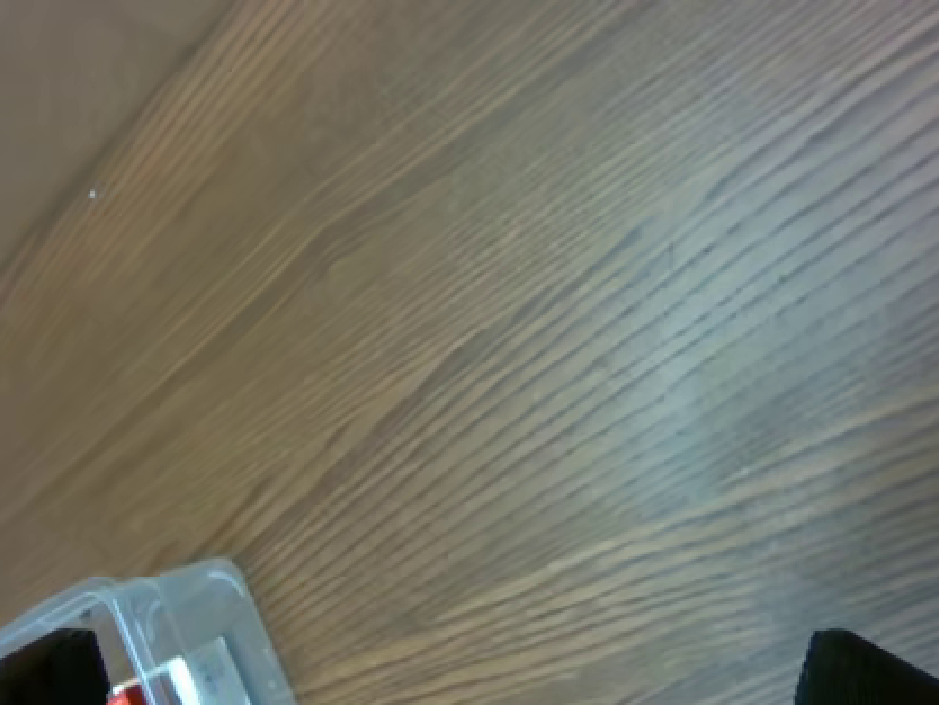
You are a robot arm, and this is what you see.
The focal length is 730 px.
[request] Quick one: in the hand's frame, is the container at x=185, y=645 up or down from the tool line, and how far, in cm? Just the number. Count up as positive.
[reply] -22.3
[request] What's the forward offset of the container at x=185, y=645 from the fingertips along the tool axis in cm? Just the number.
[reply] 24.3
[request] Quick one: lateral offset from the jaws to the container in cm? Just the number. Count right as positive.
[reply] -14.6
